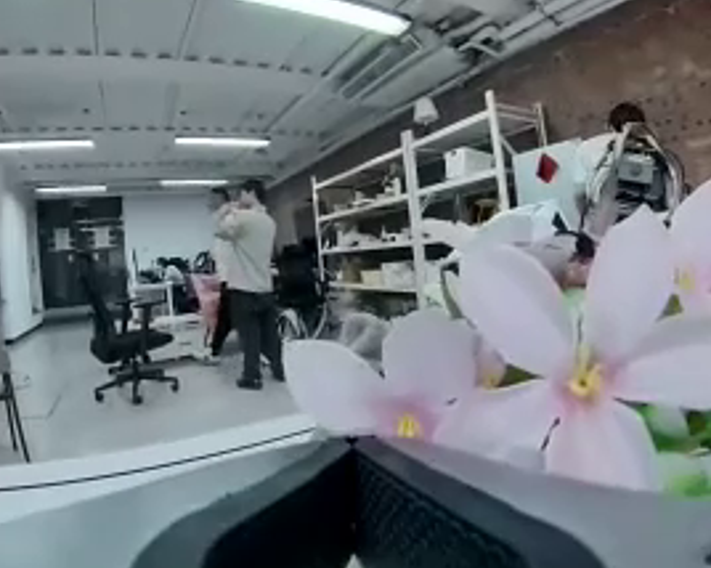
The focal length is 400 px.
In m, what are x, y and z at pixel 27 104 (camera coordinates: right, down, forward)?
(-3.674, -1.926, 3.435)

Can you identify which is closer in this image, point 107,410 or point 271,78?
point 107,410

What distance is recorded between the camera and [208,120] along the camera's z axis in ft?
16.218

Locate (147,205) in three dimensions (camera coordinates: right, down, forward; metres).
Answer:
(-2.989, -1.084, 5.268)

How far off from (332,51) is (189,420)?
3.466 metres

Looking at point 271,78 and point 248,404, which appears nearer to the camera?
point 248,404

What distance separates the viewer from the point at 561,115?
2825 millimetres

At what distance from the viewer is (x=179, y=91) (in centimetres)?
394.8

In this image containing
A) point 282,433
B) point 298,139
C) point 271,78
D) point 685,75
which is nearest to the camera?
point 282,433

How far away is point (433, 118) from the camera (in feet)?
11.007

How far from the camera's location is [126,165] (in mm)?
4962

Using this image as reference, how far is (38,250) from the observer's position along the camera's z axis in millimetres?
4783

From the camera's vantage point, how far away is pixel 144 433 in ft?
7.269

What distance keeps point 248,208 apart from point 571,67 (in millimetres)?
2743

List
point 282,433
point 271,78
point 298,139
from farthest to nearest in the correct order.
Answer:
point 298,139, point 271,78, point 282,433

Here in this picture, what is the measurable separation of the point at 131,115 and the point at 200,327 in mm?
2831

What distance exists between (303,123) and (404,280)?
280.9 centimetres

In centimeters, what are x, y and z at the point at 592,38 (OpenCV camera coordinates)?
(180.2, -179.6, 242.9)

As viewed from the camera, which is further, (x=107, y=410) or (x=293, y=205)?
(x=293, y=205)

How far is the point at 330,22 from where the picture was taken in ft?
9.837

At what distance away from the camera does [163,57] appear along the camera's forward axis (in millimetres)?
3190

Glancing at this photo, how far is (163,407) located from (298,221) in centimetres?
361.2

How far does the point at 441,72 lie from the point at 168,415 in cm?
379.2
